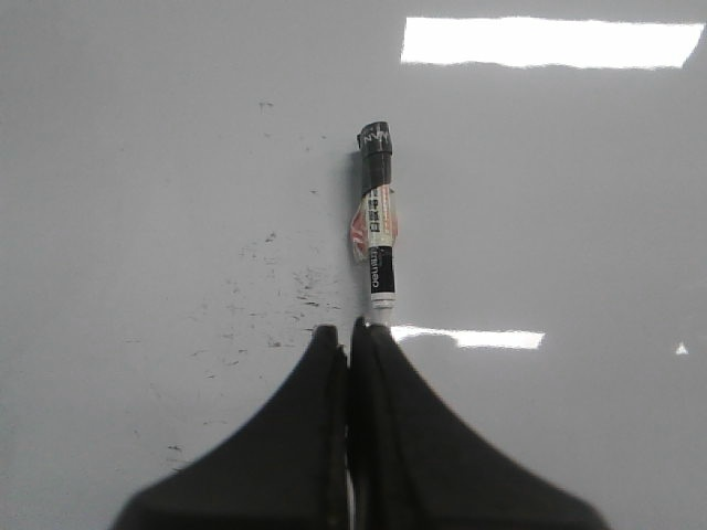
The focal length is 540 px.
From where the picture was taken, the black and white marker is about 32.8 centimetres away.
